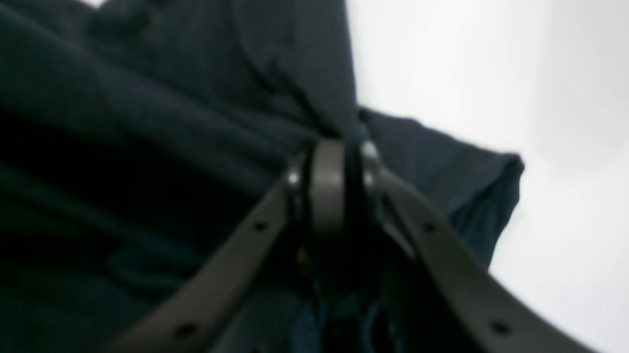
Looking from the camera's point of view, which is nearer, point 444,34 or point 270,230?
point 270,230

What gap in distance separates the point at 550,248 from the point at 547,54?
0.446ft

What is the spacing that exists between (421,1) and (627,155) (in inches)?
7.05

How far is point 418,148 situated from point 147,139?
0.128m

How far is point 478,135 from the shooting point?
0.225 m

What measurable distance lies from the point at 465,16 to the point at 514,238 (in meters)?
0.147

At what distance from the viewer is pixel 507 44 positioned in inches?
9.85

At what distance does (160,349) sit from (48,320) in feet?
0.426

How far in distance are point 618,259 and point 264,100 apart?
240 millimetres

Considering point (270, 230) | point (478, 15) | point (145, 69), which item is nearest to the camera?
point (270, 230)

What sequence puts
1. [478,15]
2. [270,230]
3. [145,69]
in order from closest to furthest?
[270,230] < [145,69] < [478,15]

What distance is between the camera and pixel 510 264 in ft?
0.681

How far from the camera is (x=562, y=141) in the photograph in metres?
0.239

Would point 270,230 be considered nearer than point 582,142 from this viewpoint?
Yes

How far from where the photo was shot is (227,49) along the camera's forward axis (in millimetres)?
190

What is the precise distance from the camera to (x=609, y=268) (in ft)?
0.727

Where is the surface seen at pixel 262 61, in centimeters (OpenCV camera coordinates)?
(-2.4, -5.4, 18.7)

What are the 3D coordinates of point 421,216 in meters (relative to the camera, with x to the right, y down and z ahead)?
(0.025, 0.009, 0.086)

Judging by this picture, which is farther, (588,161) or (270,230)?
(588,161)

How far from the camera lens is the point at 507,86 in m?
0.240

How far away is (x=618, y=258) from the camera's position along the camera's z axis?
22.5 centimetres

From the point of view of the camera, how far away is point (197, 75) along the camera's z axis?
183 mm

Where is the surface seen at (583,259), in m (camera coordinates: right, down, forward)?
(0.167, 0.052, 0.219)
